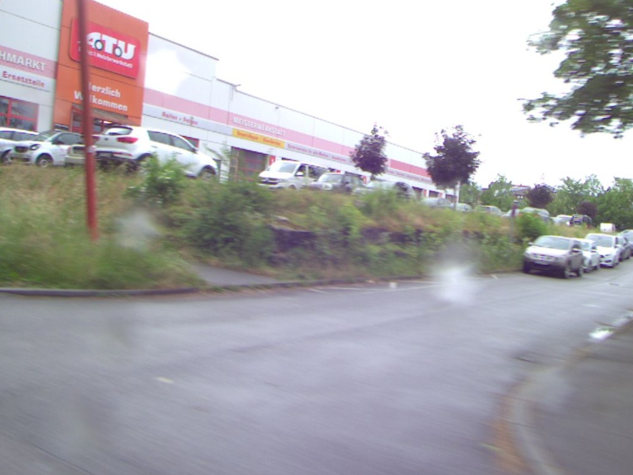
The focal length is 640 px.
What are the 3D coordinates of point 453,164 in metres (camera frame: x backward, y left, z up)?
(-29.82, -6.48, 3.36)

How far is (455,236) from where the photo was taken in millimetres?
21383

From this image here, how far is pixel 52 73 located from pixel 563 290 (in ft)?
79.9

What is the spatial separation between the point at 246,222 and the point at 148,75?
2352 centimetres

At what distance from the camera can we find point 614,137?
572 inches

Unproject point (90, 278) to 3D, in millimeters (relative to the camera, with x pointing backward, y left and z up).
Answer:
(-8851, 3096, -532)

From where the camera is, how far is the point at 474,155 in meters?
30.1

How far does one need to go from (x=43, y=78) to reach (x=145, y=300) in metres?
24.3

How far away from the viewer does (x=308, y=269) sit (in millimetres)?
13444

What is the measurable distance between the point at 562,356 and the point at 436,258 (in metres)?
11.2

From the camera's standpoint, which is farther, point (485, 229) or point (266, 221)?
point (485, 229)

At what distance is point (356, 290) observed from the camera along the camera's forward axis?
13.3m

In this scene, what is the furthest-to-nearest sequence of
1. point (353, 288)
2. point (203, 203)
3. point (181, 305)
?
point (203, 203), point (353, 288), point (181, 305)

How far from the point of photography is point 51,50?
98.1 ft

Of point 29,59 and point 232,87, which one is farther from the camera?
point 232,87

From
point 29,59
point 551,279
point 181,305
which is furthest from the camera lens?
point 29,59

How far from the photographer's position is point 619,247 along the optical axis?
3426cm

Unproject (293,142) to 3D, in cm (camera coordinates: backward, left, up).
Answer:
(-4657, 168, 668)

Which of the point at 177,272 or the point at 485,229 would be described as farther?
the point at 485,229

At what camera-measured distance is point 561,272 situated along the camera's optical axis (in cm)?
2465

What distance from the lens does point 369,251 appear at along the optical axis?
1597cm

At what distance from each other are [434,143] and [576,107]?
18682 millimetres

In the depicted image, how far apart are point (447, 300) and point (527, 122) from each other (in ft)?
13.0
